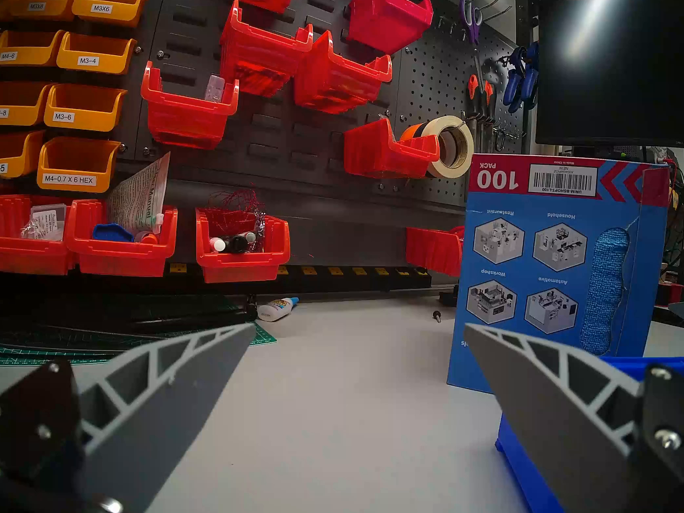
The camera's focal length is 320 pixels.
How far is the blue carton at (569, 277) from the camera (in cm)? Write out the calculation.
True size ≈ 17.9 cm
Endpoints: (461, 266), (657, 287)
Apparent size = √((657 - 461)² + (287 - 266)²) = 197 px
Depth = focal length × true size / apparent size = 320 × 17.9 / 197 = 29.1 cm
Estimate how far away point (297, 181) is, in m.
0.562
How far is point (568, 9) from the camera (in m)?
0.618
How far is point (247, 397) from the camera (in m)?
0.268
